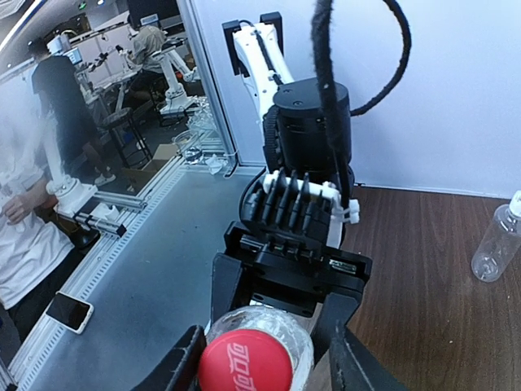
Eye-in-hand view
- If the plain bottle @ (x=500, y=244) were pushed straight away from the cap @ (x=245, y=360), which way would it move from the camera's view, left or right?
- Right.
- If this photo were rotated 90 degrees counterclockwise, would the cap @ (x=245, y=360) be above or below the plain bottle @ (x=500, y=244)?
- Below.
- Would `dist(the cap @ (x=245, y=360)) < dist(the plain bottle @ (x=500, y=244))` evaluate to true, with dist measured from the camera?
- Yes.
